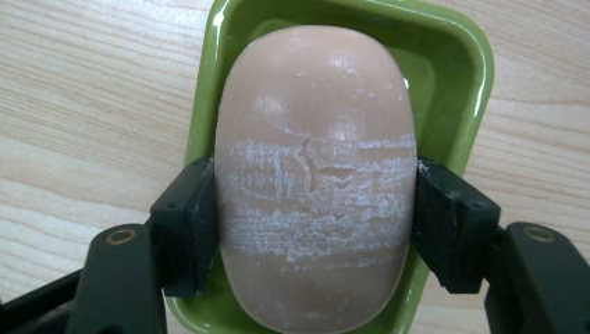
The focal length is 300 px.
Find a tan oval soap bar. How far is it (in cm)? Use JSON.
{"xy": [316, 142], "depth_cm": 7.1}
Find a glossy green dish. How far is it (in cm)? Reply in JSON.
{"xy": [434, 42], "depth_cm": 10.3}
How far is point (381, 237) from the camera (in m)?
0.08
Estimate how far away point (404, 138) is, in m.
0.08
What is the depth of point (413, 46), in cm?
11.2
